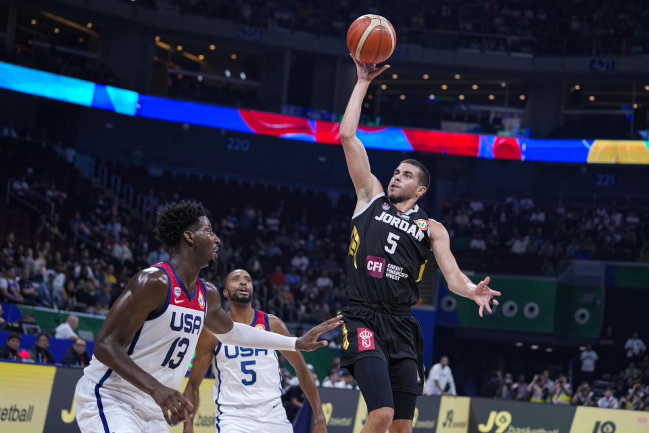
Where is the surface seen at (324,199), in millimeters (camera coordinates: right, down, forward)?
(-13, -661, 31609)

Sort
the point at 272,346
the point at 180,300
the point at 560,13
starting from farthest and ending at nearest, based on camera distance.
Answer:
the point at 560,13
the point at 272,346
the point at 180,300

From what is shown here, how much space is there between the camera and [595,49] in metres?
31.7

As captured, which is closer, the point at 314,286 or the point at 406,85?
the point at 314,286

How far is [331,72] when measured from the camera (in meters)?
32.2

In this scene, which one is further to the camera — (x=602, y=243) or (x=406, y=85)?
(x=406, y=85)

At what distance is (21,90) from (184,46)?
8881mm

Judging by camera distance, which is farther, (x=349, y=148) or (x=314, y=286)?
(x=314, y=286)

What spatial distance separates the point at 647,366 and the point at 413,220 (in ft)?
69.3

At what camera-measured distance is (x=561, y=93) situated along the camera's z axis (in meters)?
33.0

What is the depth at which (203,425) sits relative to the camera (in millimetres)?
10859

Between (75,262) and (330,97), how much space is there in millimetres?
15276

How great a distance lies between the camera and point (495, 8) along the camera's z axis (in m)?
33.8

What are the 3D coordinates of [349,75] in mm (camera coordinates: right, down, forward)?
(1016, -5803, 32625)

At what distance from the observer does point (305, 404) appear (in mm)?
11461

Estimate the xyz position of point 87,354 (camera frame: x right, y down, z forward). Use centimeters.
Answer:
(-374, 217, 1251)

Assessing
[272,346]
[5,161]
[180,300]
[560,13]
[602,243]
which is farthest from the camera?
[560,13]

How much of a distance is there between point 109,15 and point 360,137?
1011cm

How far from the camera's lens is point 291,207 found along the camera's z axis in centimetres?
3055

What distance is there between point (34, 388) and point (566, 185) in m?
27.7

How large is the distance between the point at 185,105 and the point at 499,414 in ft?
60.2

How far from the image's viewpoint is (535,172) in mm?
33406

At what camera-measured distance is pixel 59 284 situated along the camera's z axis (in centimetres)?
1734
